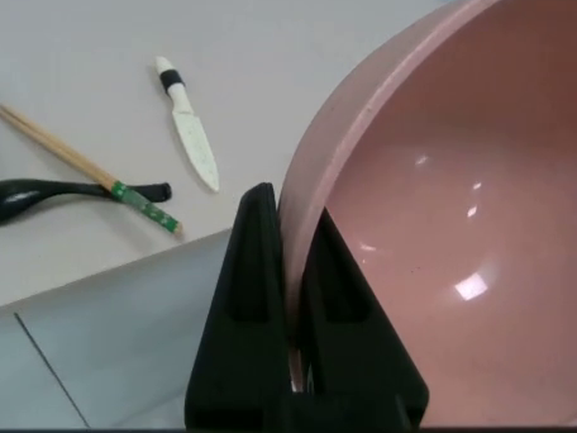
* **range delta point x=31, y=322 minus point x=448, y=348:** 169 millimetres.
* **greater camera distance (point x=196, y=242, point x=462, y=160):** Point x=196, y=242.
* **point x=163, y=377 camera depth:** 732 millimetres.
